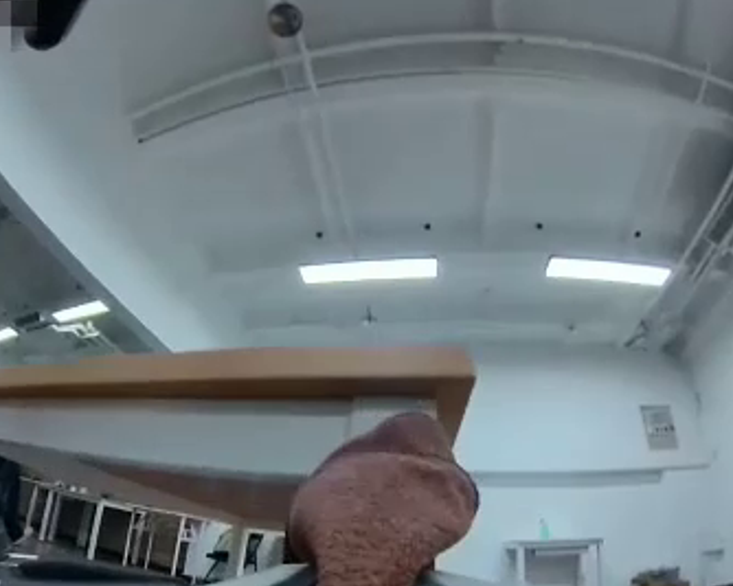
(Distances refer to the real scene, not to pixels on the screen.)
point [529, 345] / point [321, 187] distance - 2.9 meters
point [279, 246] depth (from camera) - 3.6 meters
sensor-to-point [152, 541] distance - 2.7 meters
